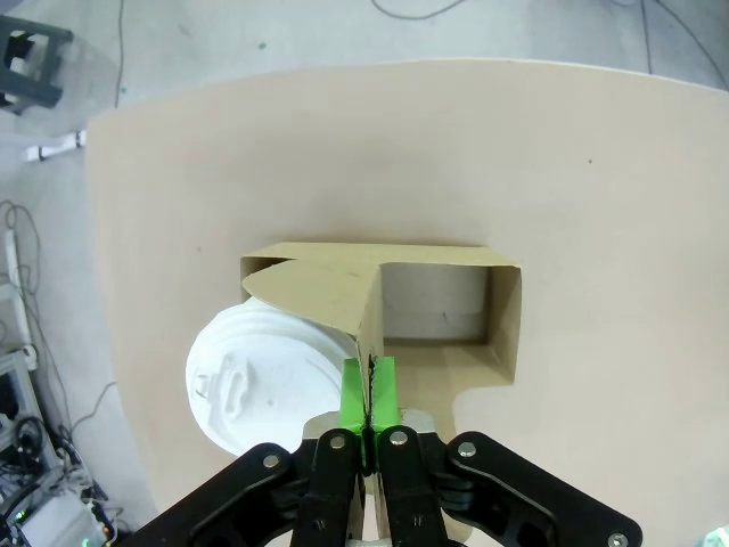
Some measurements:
How much is the distance from the point at (289, 370) to the point at (352, 23)?
A. 121cm B. 56cm
=> A.
From where the camera is, is the point at (289, 370) the more distant one compared to the point at (439, 368)?
A. No B. Yes
=> A.
How far into the scene is the point at (386, 22), counting from the camera?
A. 227cm B. 106cm
=> B.
I want to know how far the point at (386, 22) is from the point at (439, 368).
A. 329cm B. 191cm C. 111cm
=> C.
What distance is the point at (352, 23) from the camera at?
A. 26cm B. 107cm C. 13cm D. 53cm
=> B.
From where this photo was taken, how far away is the point at (709, 160)?
A. 58cm B. 213cm C. 111cm D. 30cm
=> D.
